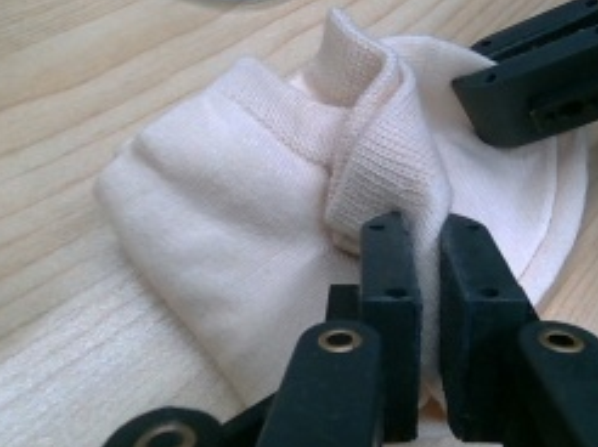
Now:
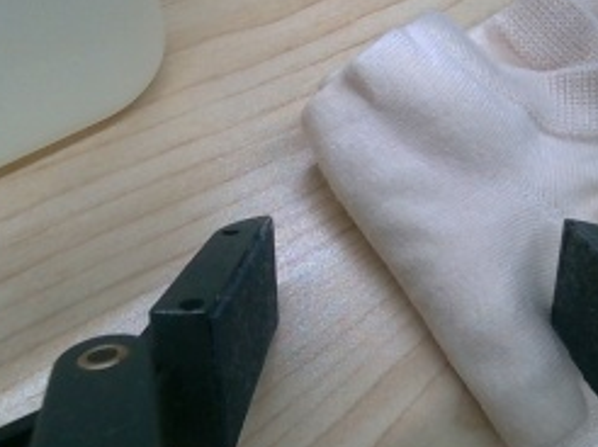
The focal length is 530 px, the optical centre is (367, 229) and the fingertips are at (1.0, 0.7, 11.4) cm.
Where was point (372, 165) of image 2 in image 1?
[168, 236]
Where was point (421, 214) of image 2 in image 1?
[220, 282]
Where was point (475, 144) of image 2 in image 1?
[270, 210]
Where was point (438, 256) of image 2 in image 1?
[239, 323]
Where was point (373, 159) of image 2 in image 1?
[168, 229]
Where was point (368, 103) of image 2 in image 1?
[159, 174]
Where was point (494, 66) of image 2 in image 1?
[298, 118]
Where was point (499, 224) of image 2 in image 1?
[299, 285]
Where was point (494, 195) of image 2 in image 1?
[294, 257]
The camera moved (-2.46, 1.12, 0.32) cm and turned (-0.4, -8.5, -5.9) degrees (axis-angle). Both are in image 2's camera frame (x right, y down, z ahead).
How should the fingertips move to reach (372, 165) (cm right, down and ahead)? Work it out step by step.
Same point in image 1: (168, 236)
Lens distortion: small
With the camera's turn undone = (168, 236) rotated by (0.4, 8.5, 5.9) degrees = (254, 216)
Parallax in x = 254 − 372 = -118 px
Pixels from centre = 254 − 367 = -113 px
Depth = (focal length × move right − pixels from centre × move ahead) ÷ parallax = (530 × (-2.46) − (-113) × 0.32) ÷ (-118) = (-1303.8 − (-36.16)) ÷ (-118) = -1267.64 ÷ (-118) = 10.7 cm
Right of the camera = (x − centre x) × depth ÷ focal length = (372 − 367) × 10.7 ÷ 530 = 0.1 cm
Down from the camera = (y − centre y) × depth ÷ focal length = (165 − 229) × 10.7 ÷ 530 = -1.3 cm
From the fingertips = (right, down, depth) − fingertips = (0.1, -1.3, 10.7) − (1.0, 0.7, 11.4) = (-0.9, -2.0, -0.7) cm
Between the fingers? no
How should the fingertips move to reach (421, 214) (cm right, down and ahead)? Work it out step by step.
Same point in image 1: (220, 282)
Lens distortion: small
With the camera's turn undone = (220, 282) rotated by (0.4, 8.5, 5.9) degrees = (298, 266)
Parallax in x = 298 − 421 = -123 px
Pixels from centre = 298 − 367 = -69 px
Depth = (focal length × move right − pixels from centre × move ahead) ÷ parallax = (530 × (-2.46) − (-69) × 0.32) ÷ (-123) = (-1303.8 − (-22.08)) ÷ (-123) = -1281.72 ÷ (-123) = 10.4 cm
Right of the camera = (x − centre x) × depth ÷ focal length = (421 − 367) × 10.4 ÷ 530 = 1.1 cm
Down from the camera = (y − centre y) × depth ÷ focal length = (214 − 229) × 10.4 ÷ 530 = -0.3 cm
From the fingertips = (right, down, depth) − fingertips = (1.1, -0.3, 10.4) − (1.0, 0.7, 11.4) = (0.1, -1.0, -1.0) cm
Between the fingers? maybe
